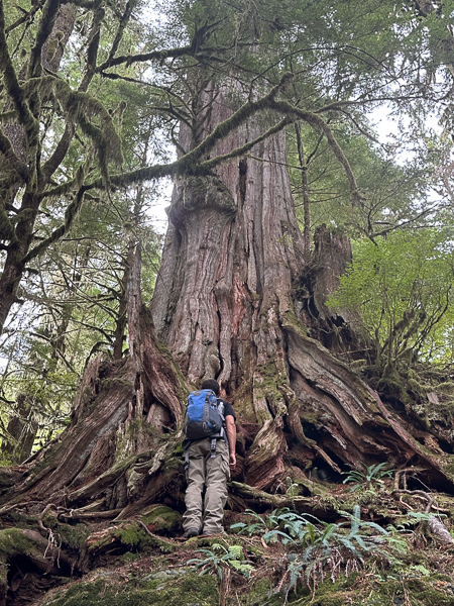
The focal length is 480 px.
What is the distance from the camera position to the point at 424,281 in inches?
202

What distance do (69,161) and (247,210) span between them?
11.5 feet

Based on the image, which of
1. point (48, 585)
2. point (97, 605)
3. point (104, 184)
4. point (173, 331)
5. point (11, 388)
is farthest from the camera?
point (11, 388)

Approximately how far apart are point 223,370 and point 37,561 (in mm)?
2956

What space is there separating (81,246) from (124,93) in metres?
2.78

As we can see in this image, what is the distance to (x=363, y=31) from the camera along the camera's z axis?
7.00m

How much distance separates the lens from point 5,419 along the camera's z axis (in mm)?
9250

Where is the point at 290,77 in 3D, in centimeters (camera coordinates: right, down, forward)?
(78, -279, 589)

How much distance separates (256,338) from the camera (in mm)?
5953

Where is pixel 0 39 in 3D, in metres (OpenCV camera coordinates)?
(-2.02, -2.34, 4.25)

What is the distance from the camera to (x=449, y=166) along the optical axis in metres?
12.6

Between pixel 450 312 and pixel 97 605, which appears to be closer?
pixel 97 605

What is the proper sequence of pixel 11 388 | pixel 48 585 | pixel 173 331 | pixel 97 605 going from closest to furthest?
pixel 97 605 < pixel 48 585 < pixel 173 331 < pixel 11 388

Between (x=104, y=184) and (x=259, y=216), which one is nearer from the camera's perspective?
(x=104, y=184)

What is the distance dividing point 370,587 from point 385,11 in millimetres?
7490

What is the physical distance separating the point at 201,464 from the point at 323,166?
298 inches

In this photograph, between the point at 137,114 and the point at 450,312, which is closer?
the point at 450,312

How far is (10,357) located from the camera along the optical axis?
775cm

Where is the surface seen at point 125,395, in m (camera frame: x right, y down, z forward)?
(-1.04, 0.95, 4.91)

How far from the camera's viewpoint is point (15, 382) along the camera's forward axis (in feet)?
23.5

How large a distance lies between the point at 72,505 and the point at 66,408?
18.0 ft

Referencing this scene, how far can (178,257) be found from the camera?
760 cm

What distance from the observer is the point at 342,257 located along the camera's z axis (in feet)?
23.6
